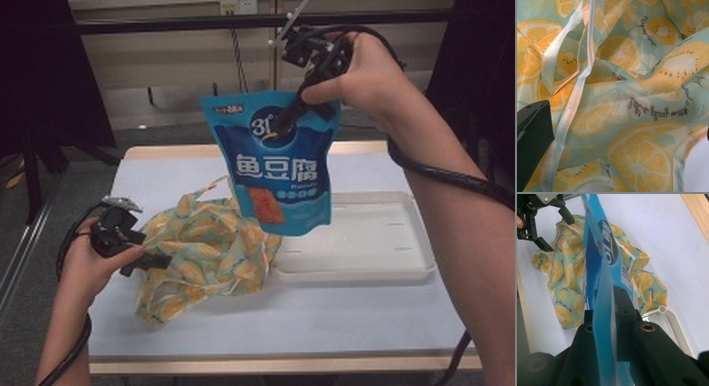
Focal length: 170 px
Which has the lower depth value, pixel column 704, row 244 or pixel column 647, row 346?
Pixel column 647, row 346 is closest.
does pixel column 675, row 339 sit closer to the lens than pixel column 619, row 301 does
No
From the camera's point of view, is pixel column 541, row 312 or pixel column 563, row 236 farther away?
Pixel column 541, row 312, I'd say.
Pixel column 519, row 275 — depth (inches)?
Approximately 18.1 inches.
